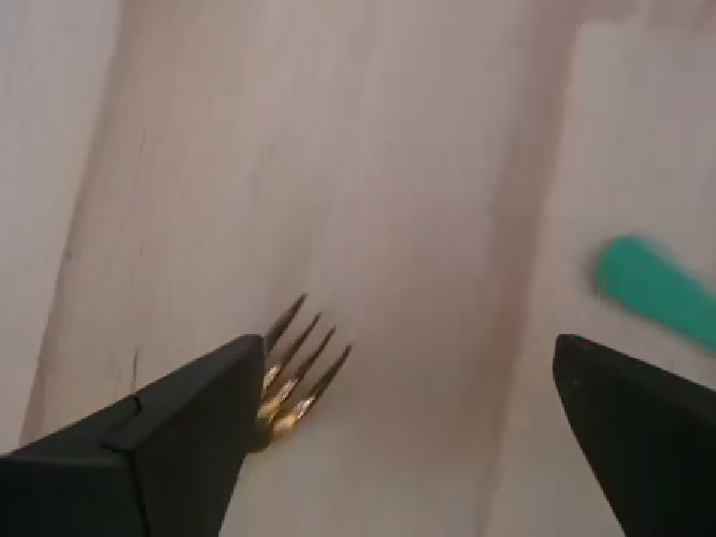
What's the depth of point (394, 394) in this frame? Report lengths in millimetres.
Answer: 135 mm
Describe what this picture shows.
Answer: A gold fork and a rounded green object lie on a pale wooden surface, with the two dark jaws of a gripper at the bottom of the view.
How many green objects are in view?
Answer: There is one green object in view.
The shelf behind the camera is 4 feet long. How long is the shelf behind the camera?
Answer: 4 feet long.
In this picture, how far from the camera is the gold fork at (293, 378)? Report lengths in millimetres.
Answer: 139 mm
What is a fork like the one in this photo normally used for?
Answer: It is normally used for picking up and eating food.
Point (424, 315) — depth? Report lengths in millimetres.
Answer: 137 mm
In terms of depth, which comes first from the camera: point (124, 437) or point (142, 151)?
Answer: point (124, 437)
